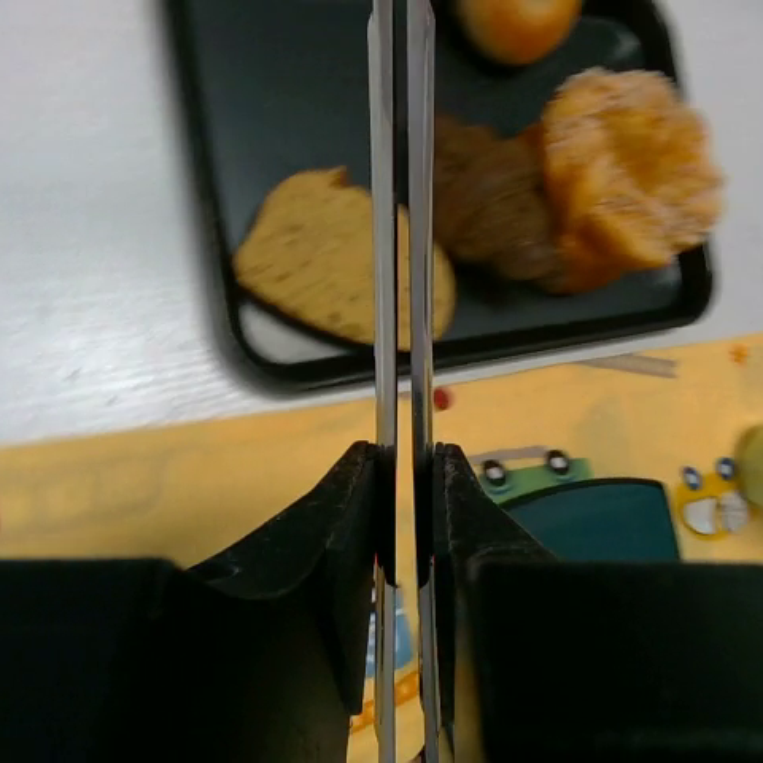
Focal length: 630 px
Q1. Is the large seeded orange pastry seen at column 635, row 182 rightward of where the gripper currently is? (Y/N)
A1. Y.

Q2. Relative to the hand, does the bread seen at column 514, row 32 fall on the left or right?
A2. Right.

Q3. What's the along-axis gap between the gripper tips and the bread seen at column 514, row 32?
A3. Roughly 30.7 centimeters.

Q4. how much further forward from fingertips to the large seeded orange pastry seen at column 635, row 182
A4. Roughly 23.1 centimeters.

